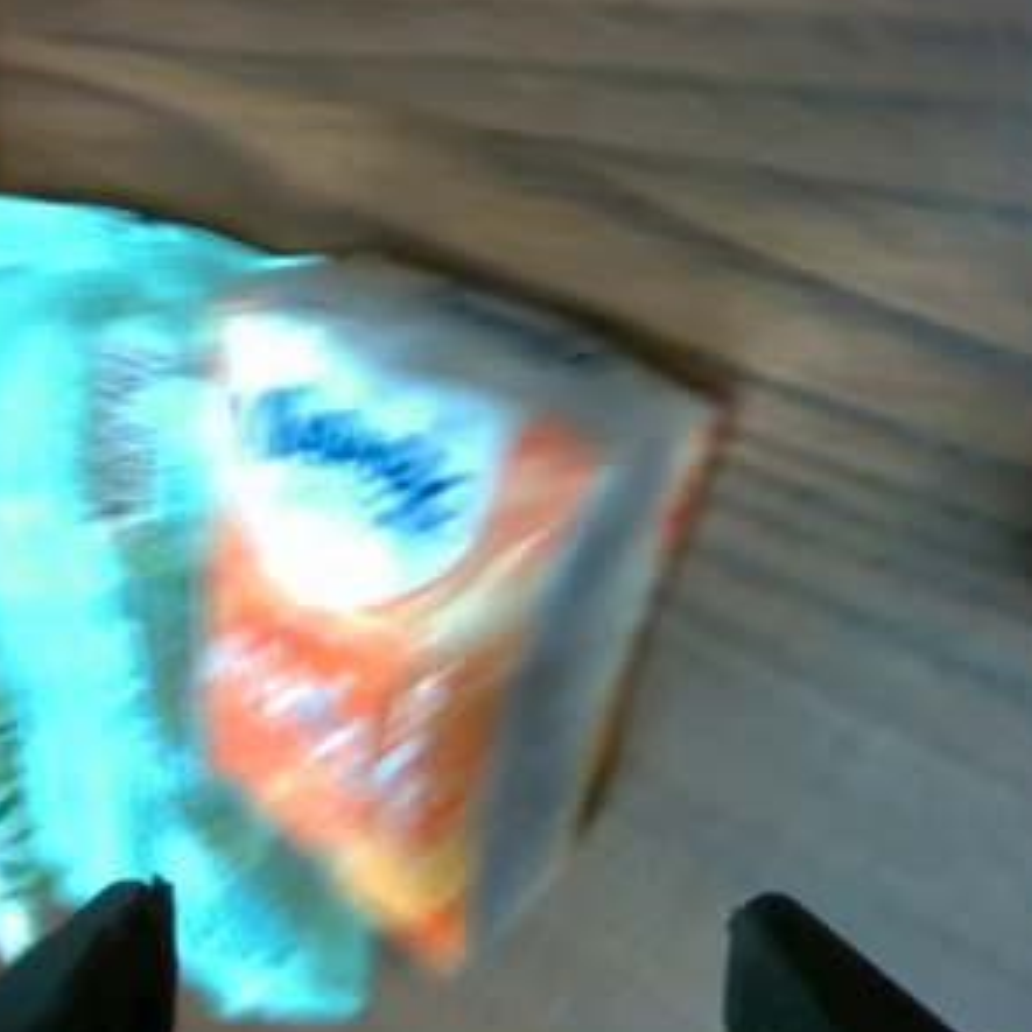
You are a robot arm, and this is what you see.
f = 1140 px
the packet located at (x=460, y=460) est. width: 2.1 in
depth reading for the packet located at (x=460, y=460): 4.2 in
